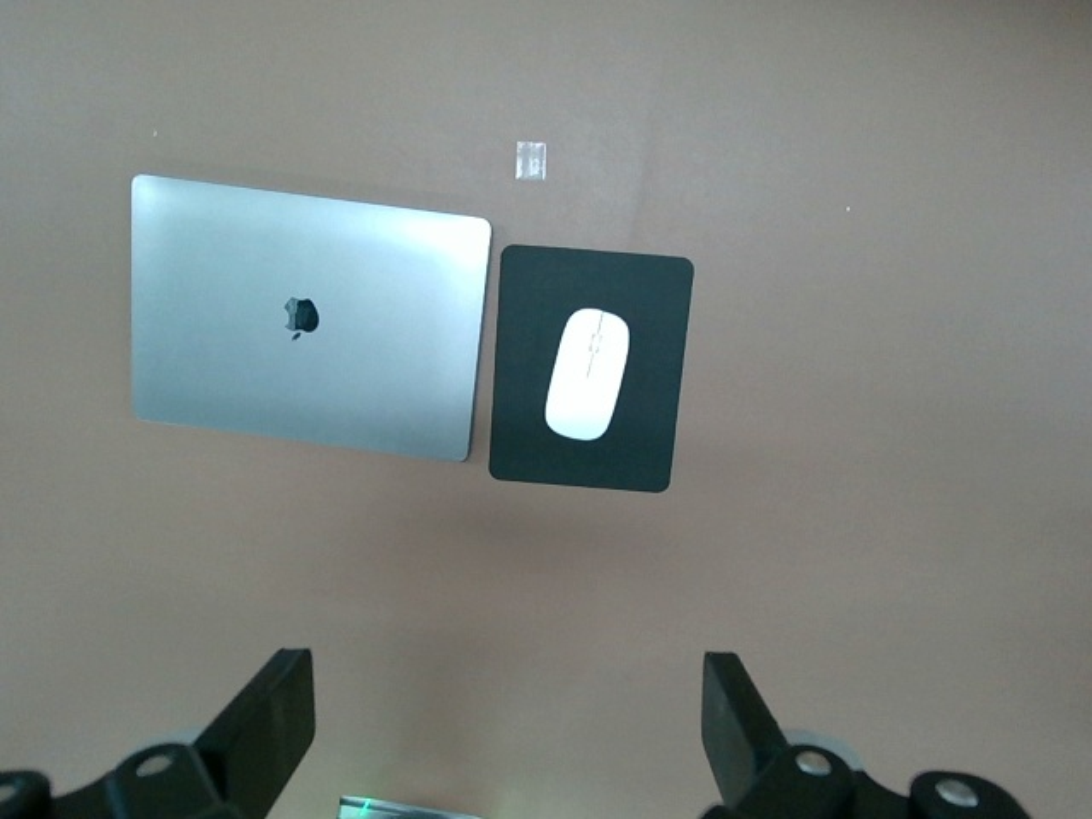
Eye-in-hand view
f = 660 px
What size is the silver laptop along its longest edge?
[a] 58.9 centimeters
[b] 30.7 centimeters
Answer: b
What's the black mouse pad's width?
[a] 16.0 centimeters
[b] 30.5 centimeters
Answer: a
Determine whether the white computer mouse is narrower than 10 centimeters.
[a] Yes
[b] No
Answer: a
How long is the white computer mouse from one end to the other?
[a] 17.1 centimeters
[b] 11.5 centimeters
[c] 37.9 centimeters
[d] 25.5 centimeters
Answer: b
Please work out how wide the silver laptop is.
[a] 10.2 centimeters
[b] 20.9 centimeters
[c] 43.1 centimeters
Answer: b
